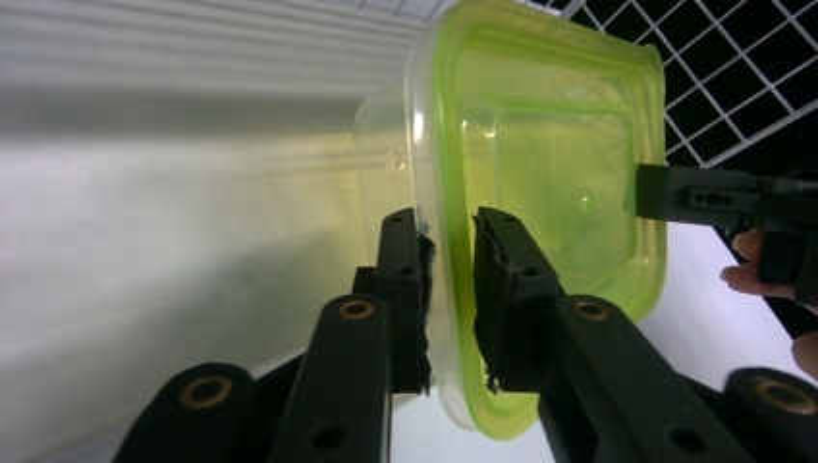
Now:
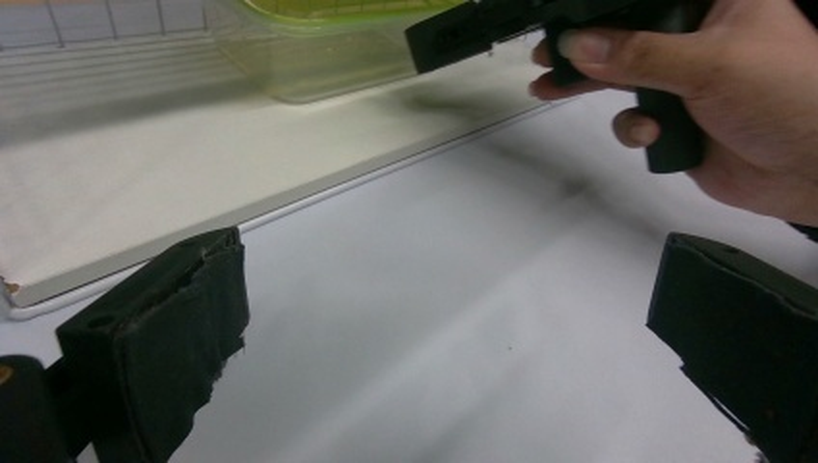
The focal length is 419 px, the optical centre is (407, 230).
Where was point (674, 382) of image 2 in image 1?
out of view
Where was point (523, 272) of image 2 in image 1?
out of view
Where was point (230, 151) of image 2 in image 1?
[182, 255]
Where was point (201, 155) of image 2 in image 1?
[129, 254]
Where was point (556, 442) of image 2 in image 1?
out of view
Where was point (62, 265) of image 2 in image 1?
out of view
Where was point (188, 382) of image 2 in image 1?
on the gripper
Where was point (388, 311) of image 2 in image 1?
out of view
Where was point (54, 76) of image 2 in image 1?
out of view
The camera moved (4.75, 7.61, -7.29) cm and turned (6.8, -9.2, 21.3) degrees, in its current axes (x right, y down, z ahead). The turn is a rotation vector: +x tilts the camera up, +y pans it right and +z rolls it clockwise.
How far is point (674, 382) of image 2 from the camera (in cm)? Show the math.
Match in image 1: out of view, so can't triangulate
Depth by eye ~ 17.2 cm
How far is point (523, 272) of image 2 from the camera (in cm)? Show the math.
Match in image 1: out of view, so can't triangulate
Depth by eye ~ 20.0 cm
